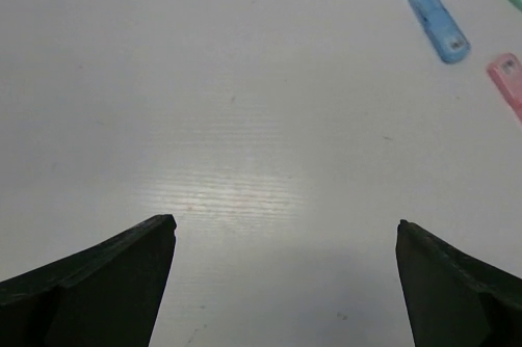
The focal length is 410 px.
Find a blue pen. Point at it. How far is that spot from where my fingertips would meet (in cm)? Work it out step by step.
Where the fingertips would meet: pixel (282, 228), depth ~ 14.9 cm
Blue pen: pixel (450, 43), depth ~ 36.7 cm
Forward = object depth - fingertip depth = 36.7 - 14.9 = 21.8 cm
Right of the fingertips ~ 14.3 cm
Down from the fingertips ~ -14.3 cm
Total distance = sqrt(forward**2 + right**2 + down**2) = sqrt(21.8**2 + 14.3**2 + (-14.3)**2) = 29.7 cm
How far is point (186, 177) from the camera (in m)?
0.353
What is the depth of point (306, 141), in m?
0.362
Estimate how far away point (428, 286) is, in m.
0.110
